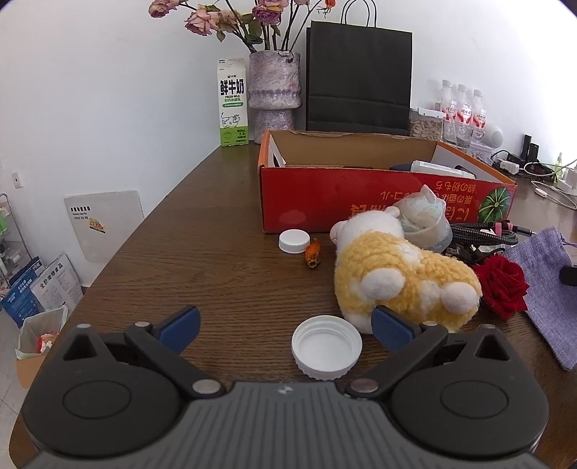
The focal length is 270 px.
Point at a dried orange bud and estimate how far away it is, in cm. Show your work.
Location: (312, 254)
Endpoints: (311, 268), (313, 240)
Span in the image = √((313 - 311)² + (268 - 240)²) = 28 px
Actual span ≈ 2.5 cm
Depth = focal length · actual span / span in the image = 270 · 2.5 / 28 = 24.1 cm
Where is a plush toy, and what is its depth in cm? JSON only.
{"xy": [400, 278], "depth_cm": 14.2}
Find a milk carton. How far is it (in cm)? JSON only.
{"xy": [233, 105], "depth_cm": 59.2}
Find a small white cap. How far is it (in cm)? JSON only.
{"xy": [294, 241], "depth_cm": 24.9}
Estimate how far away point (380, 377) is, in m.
0.063
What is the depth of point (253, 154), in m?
0.563
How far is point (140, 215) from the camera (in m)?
0.873
